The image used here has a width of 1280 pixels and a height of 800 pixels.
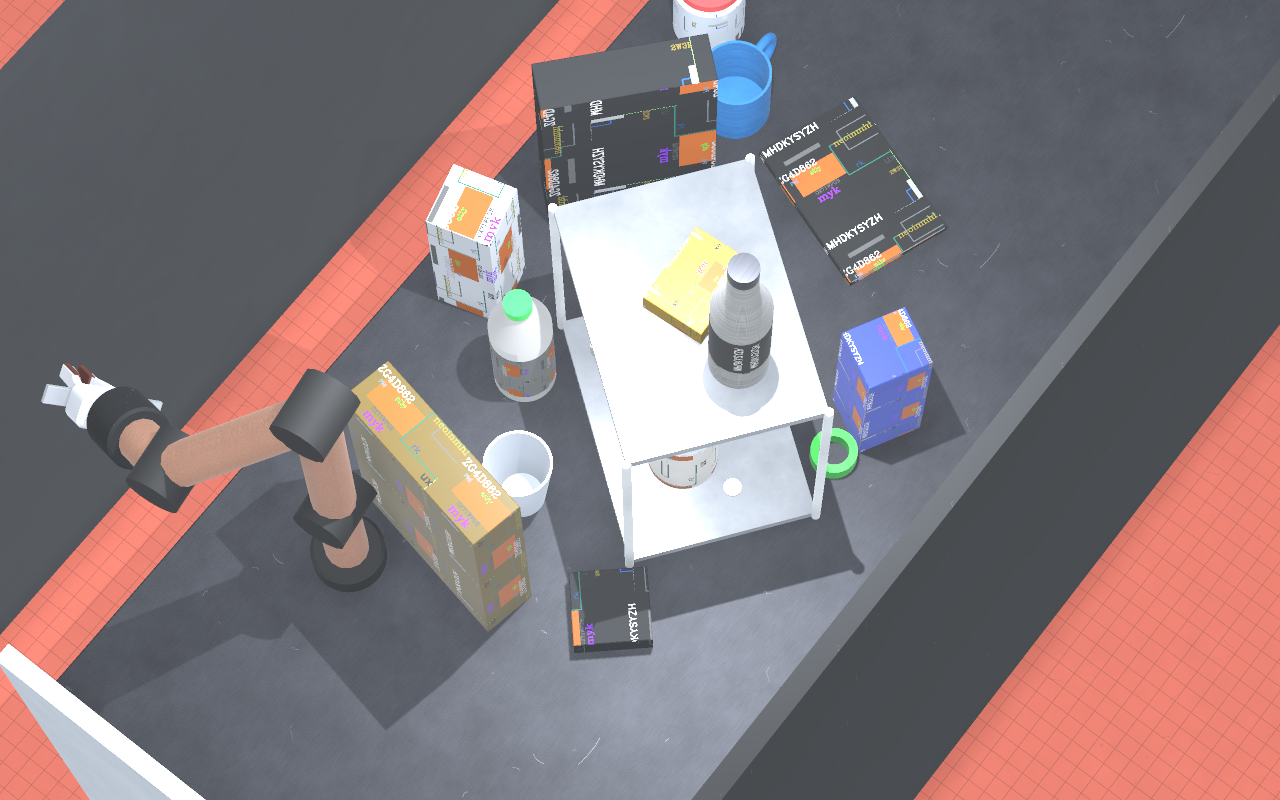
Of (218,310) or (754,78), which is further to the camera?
(218,310)

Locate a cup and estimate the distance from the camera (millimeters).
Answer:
[521, 468], 3540 millimeters

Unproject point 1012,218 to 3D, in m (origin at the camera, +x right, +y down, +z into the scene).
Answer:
(0.405, -0.197, 3.653)

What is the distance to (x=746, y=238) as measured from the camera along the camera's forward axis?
3305 mm

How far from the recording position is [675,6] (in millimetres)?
3666

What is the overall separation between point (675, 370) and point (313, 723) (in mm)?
556

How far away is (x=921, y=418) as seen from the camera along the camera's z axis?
3.54 metres

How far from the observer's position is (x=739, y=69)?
3694 millimetres

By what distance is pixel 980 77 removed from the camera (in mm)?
3712

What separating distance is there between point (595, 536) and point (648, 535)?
0.186 ft

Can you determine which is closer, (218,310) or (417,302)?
(417,302)

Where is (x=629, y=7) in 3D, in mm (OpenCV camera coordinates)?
(-15, -543, 4649)

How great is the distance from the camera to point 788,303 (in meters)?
3.28

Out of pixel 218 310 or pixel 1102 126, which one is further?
pixel 218 310

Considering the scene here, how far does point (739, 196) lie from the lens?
332.1 centimetres

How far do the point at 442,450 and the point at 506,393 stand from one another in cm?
33.0

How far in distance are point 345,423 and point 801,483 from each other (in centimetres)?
62.3

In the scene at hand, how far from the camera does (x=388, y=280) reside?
4509 mm
